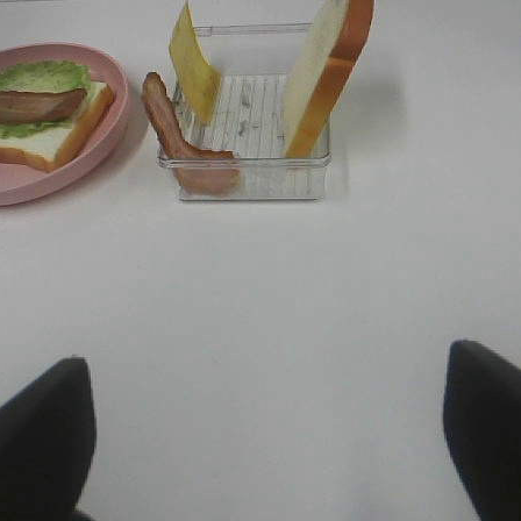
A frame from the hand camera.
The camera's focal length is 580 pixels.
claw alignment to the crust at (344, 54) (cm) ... right by 6.8 / up by 4.7
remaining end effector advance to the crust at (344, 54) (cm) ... 33.1
